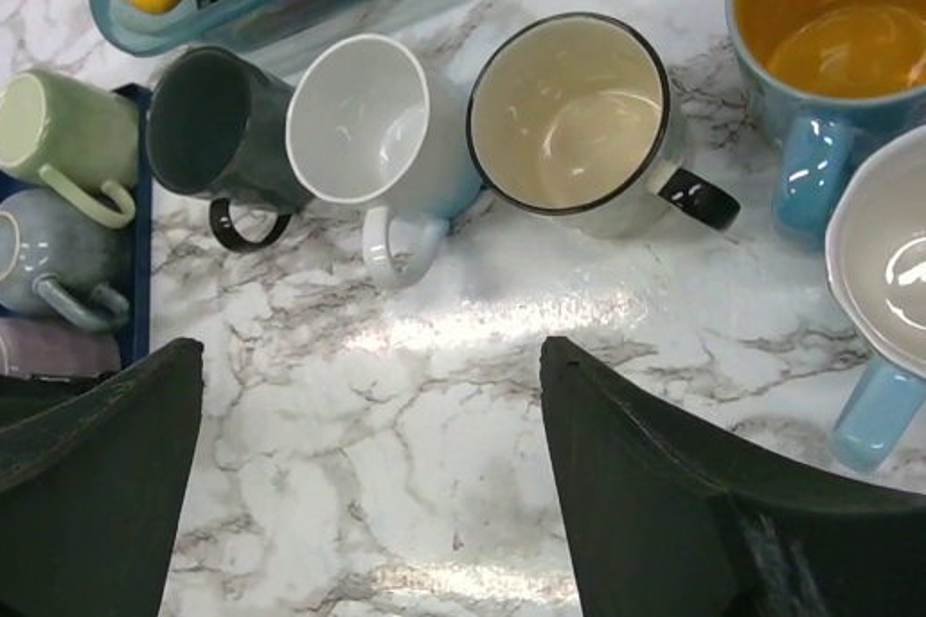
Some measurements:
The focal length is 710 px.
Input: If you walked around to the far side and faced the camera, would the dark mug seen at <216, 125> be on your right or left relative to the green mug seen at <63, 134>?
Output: left
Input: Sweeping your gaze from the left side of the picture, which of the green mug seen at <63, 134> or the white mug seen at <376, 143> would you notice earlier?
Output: the green mug
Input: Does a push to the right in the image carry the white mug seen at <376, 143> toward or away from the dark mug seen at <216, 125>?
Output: away from
